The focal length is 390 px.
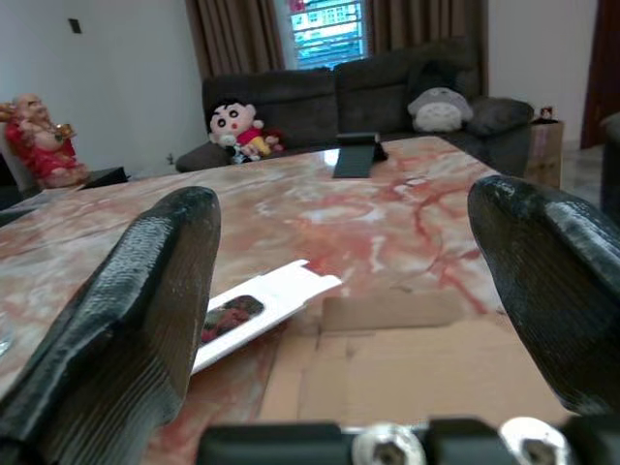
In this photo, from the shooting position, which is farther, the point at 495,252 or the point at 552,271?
the point at 495,252

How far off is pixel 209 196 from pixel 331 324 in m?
0.228

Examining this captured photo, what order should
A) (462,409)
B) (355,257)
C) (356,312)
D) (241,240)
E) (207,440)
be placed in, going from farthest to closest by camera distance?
(241,240) → (355,257) → (356,312) → (462,409) → (207,440)

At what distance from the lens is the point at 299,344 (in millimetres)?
281

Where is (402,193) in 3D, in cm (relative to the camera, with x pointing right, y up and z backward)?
(13.6, 5.0, -55.6)

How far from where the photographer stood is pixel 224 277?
1.352 ft

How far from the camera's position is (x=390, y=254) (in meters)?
0.395

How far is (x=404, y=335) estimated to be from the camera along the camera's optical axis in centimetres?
26.8

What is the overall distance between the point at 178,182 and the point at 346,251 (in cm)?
54.7

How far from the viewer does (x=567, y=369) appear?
0.069m

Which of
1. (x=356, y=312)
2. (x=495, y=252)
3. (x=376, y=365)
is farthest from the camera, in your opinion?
(x=356, y=312)

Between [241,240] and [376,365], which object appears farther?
[241,240]

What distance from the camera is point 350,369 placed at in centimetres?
24.9

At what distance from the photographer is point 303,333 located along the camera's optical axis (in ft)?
0.957

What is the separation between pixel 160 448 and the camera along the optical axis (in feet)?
0.747

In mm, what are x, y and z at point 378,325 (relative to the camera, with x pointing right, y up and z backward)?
(53, -71, -288)

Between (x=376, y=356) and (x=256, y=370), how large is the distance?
0.083m

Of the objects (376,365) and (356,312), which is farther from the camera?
(356,312)

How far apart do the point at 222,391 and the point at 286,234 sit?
9.91 inches

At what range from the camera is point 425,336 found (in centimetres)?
26.3

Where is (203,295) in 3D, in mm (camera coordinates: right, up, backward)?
(-22, -14, -84)

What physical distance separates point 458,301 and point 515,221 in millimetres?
250

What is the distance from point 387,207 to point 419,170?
0.163 m
